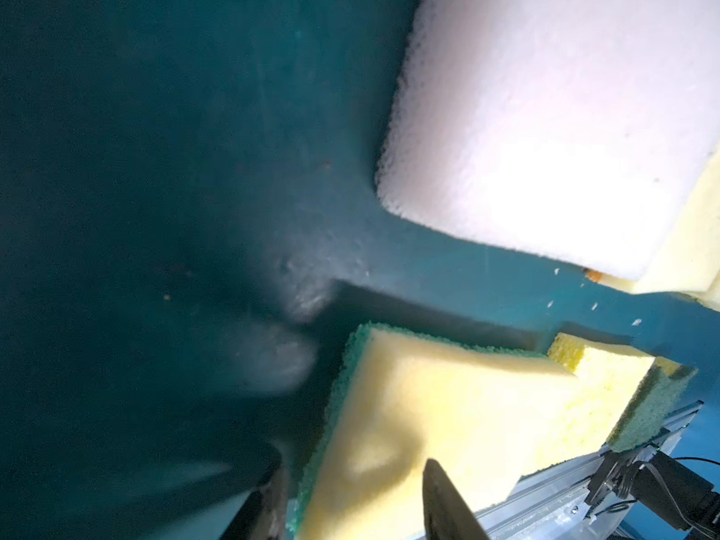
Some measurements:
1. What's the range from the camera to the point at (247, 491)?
approx. 8.9 centimetres
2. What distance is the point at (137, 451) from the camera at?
approx. 6.8 centimetres
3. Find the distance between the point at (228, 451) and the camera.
approx. 8.1 centimetres
